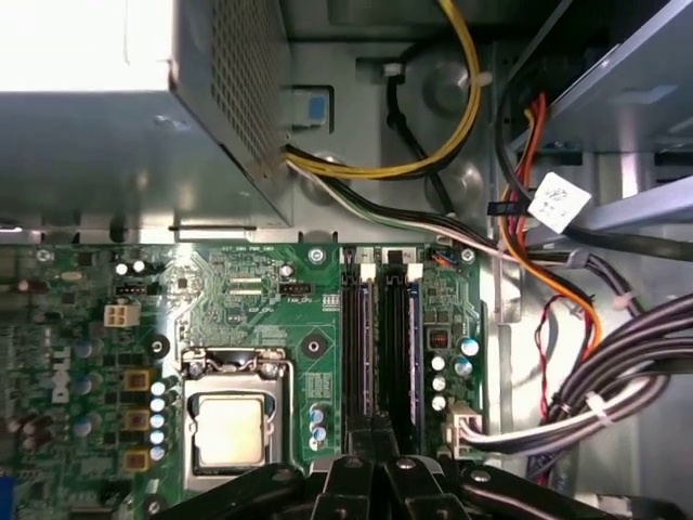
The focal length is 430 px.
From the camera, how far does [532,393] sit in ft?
0.71

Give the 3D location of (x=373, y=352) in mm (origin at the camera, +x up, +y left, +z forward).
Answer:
(-39, -13, 192)

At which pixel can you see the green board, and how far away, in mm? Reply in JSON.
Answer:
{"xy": [250, 294], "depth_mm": 205}

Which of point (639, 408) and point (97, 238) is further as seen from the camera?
point (97, 238)

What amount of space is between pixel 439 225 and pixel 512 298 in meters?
0.05

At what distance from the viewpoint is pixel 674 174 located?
214mm

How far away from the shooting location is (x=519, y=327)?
0.22 m

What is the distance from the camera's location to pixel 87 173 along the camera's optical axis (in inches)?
4.56

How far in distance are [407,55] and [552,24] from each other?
0.238 feet

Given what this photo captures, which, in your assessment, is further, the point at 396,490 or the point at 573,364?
the point at 573,364

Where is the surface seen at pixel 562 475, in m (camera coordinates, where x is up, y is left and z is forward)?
(-0.072, -0.075, 0.146)

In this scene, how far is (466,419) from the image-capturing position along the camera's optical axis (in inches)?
7.08

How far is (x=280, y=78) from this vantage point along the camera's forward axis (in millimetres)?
183

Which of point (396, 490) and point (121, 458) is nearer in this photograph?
point (396, 490)

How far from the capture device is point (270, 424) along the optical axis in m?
0.20

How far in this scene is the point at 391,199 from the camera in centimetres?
21.5

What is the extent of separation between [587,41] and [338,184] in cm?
10.9

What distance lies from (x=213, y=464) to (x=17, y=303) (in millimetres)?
122
